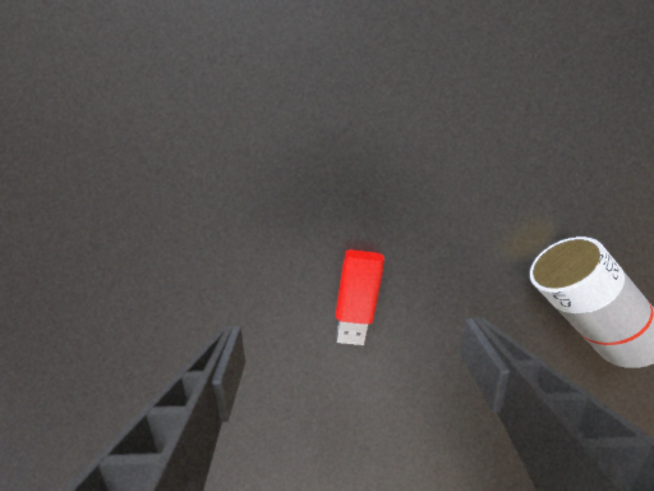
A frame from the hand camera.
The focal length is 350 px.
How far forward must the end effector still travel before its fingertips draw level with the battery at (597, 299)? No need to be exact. 1 inch.
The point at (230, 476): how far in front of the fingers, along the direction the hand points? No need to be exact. 2 inches.
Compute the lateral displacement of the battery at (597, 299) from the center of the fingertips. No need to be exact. Right by 3 inches.
